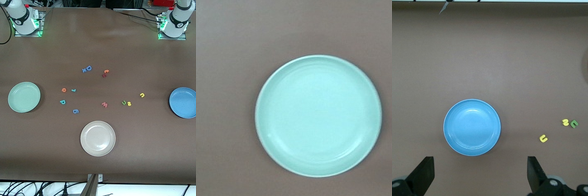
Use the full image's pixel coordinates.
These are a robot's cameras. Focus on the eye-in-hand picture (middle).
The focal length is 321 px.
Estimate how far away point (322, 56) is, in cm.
48.9
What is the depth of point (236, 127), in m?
0.537
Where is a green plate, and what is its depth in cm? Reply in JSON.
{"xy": [318, 116], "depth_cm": 53.0}
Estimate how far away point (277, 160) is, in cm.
52.4
